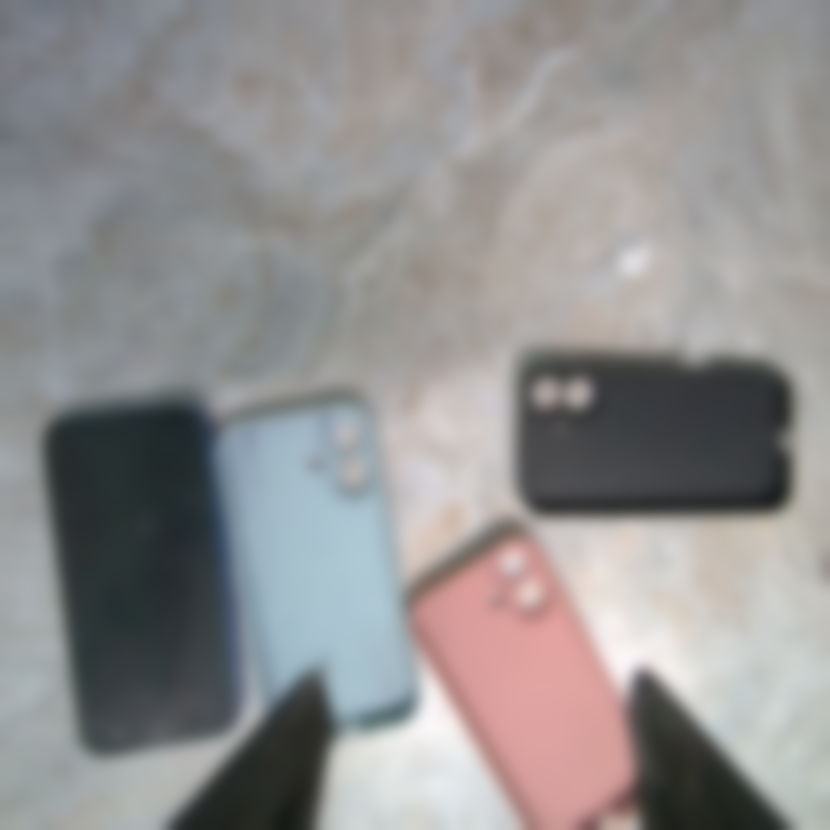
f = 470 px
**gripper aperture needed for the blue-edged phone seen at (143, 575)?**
~73 mm.

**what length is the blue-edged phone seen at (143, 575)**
~148 mm.

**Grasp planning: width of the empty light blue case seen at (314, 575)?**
~77 mm.

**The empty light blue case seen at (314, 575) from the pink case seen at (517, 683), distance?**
~116 mm.

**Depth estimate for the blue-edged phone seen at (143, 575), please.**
~214 mm.

